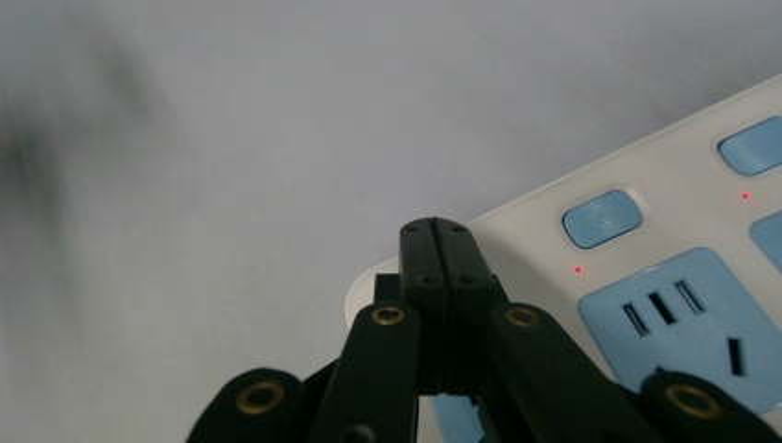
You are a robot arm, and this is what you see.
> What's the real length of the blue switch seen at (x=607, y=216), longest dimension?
Approximately 18 millimeters
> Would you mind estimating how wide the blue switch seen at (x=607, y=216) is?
Approximately 11 millimeters
